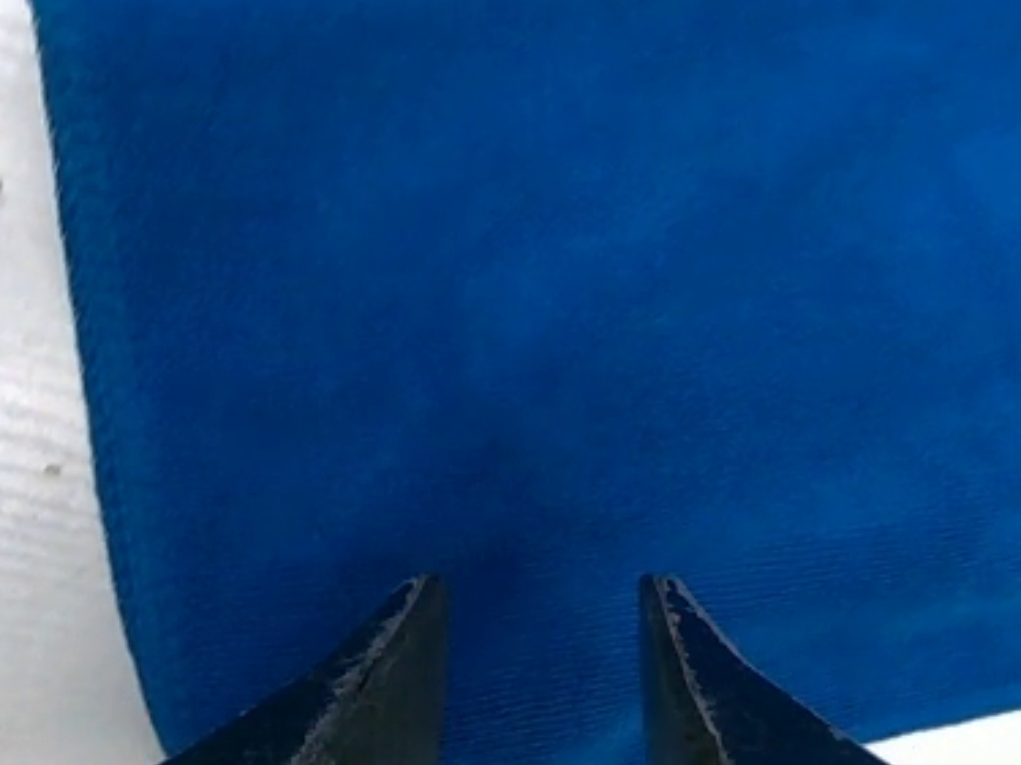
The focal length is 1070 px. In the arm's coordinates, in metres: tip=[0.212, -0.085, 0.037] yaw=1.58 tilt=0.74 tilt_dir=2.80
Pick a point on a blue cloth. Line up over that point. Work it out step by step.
Blue cloth: pixel (962, 298)
Going straight down, the gripper lands at: (506, 544)
Offset right in the image ≈ 0.082 m
Offset up in the image ≈ 0.039 m
Image right, in the arm's axes = (cos(yaw), sin(yaw)) = (cos(1.58), sin(1.58)) = (-0.009, 1.000)
Image up, in the arm's axes = (-sin(yaw), cos(yaw)) = (-1.000, -0.009)
Move = offset right · image right + offset up · image up = 0.082 · (-0.009, 1.000) + 0.039 · (-1.000, -0.009) = (-0.040, 0.082) m
Goal = tip + move = (0.212, -0.085) + (-0.040, 0.082) = (0.172, -0.003) m
Distance to move = √((-0.040)² + 0.082²) = 0.091 m
Already lined up (within 0.02 m)? 0.091 ≥ 0.02, so no
